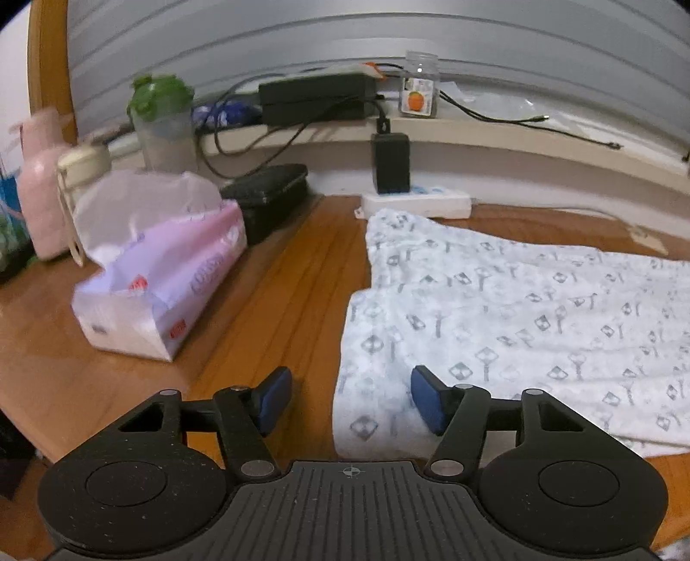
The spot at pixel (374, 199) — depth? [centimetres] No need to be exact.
34 centimeters
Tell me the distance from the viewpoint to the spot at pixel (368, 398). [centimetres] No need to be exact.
14 centimeters
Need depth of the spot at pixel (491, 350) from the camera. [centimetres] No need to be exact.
15 centimeters
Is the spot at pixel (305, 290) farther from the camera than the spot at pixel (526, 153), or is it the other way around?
the spot at pixel (526, 153)
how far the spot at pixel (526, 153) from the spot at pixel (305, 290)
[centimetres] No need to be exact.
34 centimeters
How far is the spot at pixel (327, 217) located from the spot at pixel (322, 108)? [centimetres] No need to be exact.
13 centimeters
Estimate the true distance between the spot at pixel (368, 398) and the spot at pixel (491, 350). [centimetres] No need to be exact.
7 centimeters
